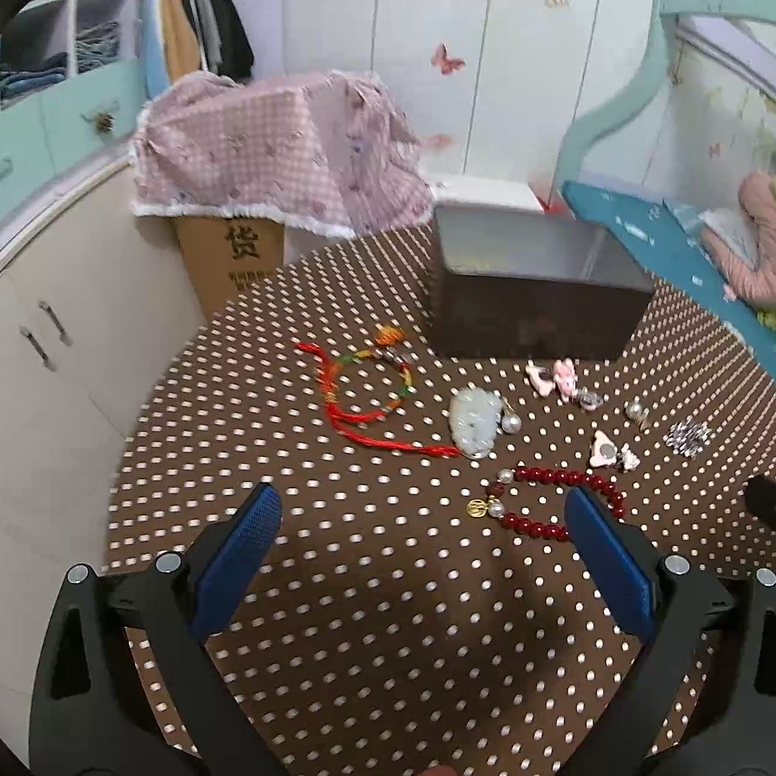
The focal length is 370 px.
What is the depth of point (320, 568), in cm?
15.2
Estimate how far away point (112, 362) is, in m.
0.654
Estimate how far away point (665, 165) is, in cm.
111.3
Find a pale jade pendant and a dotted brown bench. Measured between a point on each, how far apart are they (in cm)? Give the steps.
Pale jade pendant: at (474, 424), depth ≈ 20.0 cm
Dotted brown bench: at (399, 627), depth ≈ 13.7 cm
Offset in the image plane ≈ 9.4 cm
Depth offset = 20.0 - 13.7 = 6.3 cm
Total distance = √(offset in the image plane² + depth offset²) = √(9.4² + 6.3²) = 11.3 cm
